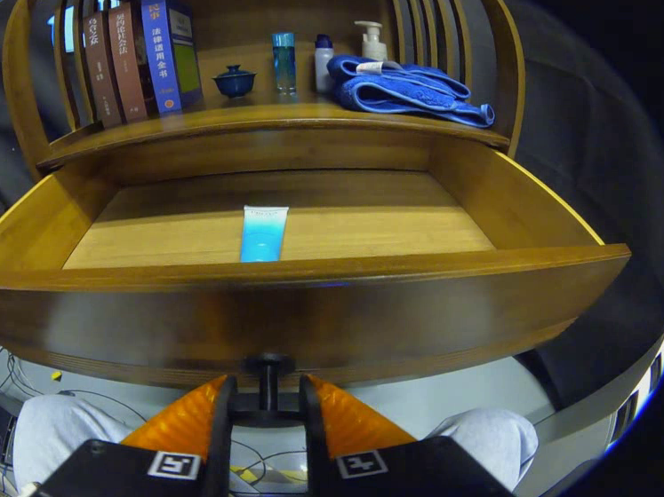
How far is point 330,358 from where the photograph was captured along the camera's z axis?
0.13 metres

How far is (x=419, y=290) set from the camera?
10.6 cm

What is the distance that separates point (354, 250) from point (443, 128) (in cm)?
17.0

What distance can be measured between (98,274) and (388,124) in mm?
255

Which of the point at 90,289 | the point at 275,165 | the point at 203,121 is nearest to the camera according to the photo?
the point at 90,289

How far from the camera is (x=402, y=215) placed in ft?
1.06

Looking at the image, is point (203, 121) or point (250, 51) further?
point (250, 51)

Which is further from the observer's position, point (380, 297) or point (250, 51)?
point (250, 51)

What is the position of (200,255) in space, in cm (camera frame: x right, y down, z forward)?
(-11.8, 0.6, 24.4)

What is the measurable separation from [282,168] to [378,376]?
333mm

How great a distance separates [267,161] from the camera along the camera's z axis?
1.235ft

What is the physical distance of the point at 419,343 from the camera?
5.22 inches

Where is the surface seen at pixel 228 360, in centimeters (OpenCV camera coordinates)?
(-4.7, 6.1, 12.2)

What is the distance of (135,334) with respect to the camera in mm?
102

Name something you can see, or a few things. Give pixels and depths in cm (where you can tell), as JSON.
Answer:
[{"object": "small lidded blue bowl", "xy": [234, 81], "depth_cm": 38.5}, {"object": "folded blue towel", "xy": [406, 90], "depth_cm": 26.2}, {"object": "blue tube", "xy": [263, 233]}, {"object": "bench", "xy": [263, 118], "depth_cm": 23.1}]

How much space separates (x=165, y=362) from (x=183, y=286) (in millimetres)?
67

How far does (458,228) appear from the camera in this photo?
312 mm

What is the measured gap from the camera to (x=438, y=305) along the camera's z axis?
115mm
